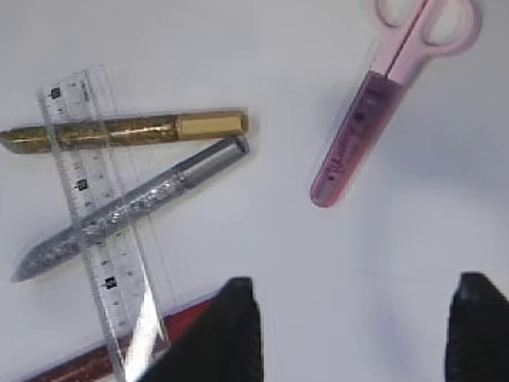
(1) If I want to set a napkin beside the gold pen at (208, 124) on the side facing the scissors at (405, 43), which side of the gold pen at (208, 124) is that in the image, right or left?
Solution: Right.
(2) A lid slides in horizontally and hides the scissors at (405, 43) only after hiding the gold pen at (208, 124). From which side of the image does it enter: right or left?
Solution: Left.
